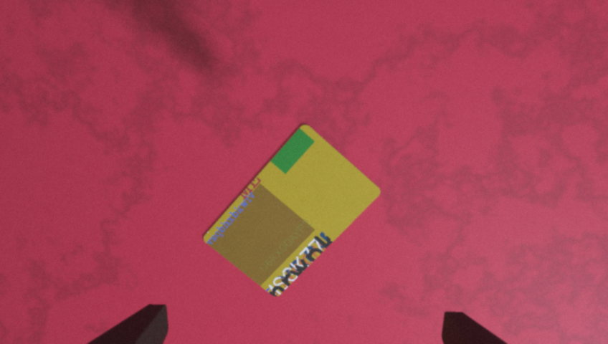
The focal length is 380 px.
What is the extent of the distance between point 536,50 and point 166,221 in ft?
0.669

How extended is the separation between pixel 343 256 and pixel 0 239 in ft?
0.638

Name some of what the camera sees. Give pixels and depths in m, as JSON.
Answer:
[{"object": "card", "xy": [292, 211], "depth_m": 0.203}]

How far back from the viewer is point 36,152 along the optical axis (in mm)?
202

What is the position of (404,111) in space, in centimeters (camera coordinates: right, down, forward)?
(4.9, -3.0, 18.8)

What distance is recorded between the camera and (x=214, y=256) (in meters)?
0.213

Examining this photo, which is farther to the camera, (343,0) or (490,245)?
(490,245)

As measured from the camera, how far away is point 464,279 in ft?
0.687

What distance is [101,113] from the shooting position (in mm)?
195

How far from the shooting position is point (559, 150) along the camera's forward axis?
0.620 feet

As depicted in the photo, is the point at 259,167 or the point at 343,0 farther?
the point at 259,167

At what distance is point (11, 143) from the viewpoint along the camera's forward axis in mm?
202

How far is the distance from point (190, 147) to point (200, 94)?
28 mm

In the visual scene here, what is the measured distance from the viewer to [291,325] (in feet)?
0.728

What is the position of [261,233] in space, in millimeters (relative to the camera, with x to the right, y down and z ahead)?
(-23, 34, 207)

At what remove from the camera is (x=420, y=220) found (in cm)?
20.2

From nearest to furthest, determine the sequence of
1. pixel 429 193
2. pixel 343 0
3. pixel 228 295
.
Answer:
pixel 343 0 → pixel 429 193 → pixel 228 295

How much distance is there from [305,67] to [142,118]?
0.087 meters
